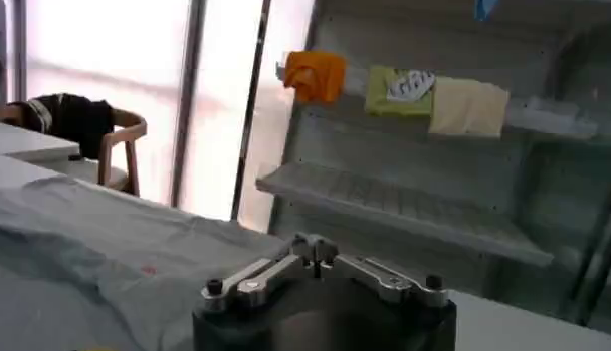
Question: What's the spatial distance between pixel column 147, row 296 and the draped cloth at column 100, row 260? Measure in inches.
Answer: approx. 3.7 in

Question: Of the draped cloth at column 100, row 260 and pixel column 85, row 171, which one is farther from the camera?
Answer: pixel column 85, row 171

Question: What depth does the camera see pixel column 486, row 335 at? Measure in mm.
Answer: approx. 391 mm

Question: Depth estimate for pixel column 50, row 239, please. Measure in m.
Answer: approx. 0.411 m

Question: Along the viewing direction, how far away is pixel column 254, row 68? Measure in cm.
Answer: approx. 94.4 cm

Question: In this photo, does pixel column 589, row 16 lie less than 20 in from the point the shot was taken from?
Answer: no

